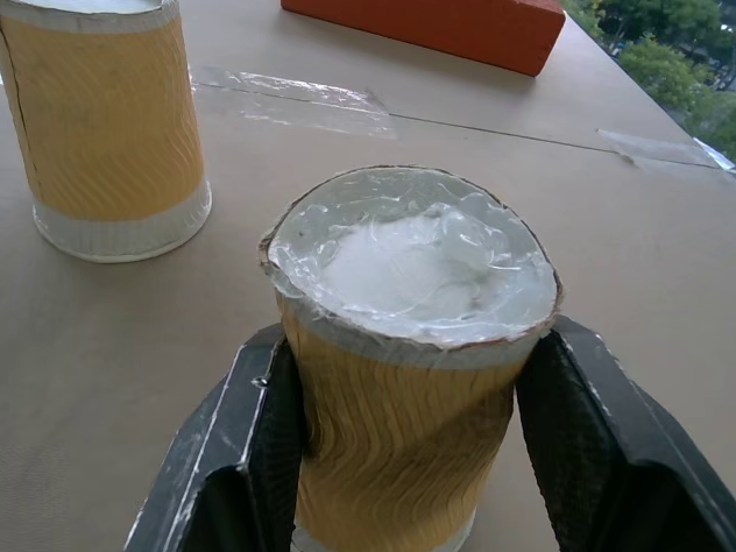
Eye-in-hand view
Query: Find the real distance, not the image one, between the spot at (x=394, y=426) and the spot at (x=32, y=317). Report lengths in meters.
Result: 0.134 m
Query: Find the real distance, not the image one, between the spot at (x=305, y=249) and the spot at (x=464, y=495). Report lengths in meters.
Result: 0.058 m
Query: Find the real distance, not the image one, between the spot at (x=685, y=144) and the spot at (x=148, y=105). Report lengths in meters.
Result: 0.414 m
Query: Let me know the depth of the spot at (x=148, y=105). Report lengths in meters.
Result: 0.145 m
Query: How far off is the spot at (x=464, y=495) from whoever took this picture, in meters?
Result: 0.091 m
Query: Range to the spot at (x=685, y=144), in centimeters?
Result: 38.2 cm
